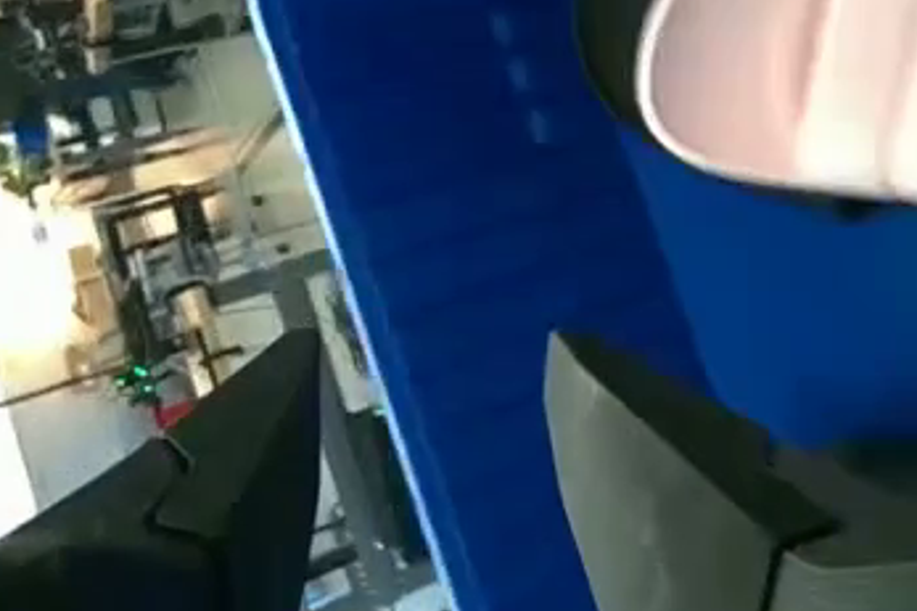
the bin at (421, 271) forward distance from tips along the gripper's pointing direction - 0.326 m
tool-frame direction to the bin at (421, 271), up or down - down
